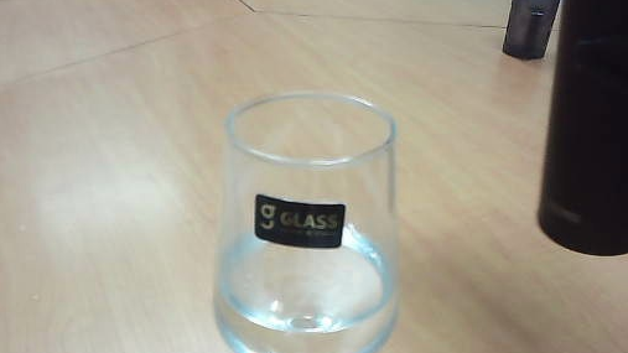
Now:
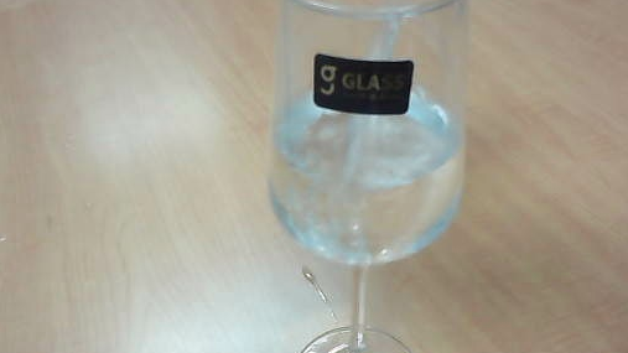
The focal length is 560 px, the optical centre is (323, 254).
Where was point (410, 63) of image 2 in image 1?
[342, 206]
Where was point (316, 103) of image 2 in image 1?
[257, 235]
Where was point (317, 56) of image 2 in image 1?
[258, 196]
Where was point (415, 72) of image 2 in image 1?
[347, 212]
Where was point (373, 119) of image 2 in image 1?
[309, 251]
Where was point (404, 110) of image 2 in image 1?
[337, 245]
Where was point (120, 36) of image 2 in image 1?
[83, 128]
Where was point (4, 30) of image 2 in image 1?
out of view
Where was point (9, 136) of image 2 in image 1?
out of view
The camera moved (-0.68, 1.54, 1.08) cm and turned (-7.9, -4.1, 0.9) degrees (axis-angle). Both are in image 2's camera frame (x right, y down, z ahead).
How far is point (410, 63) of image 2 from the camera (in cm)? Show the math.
Match in image 1: (342, 206)
Lens distortion: small
Without the rotation = (342, 206) rotated by (7.9, 4.1, -0.9) degrees = (382, 126)
Shift in y = 126 - 63 = 63 px
Pixels from centre = 126 - 254 = -128 px
Depth = (focal length * move down - pixels from centre * move ahead) / shift = (560 * 1.54 - (-128) * 1.08) / 63 = (862.4 - (-138.24)) / 63 = 1000.64 / 63 = 15.9 cm
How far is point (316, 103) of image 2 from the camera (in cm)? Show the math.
Match in image 1: (257, 235)
Lens distortion: small
Without the rotation = (257, 235) rotated by (7.9, 4.1, -0.9) degrees = (296, 158)
Shift in y = 158 - 103 = 55 px
Pixels from centre = 158 - 254 = -96 px
Depth = (focal length * move down - pixels from centre * move ahead) / shift = (560 * 1.54 - (-96) * 1.08) / 55 = (862.4 - (-103.68)) / 55 = 966.08 / 55 = 17.6 cm
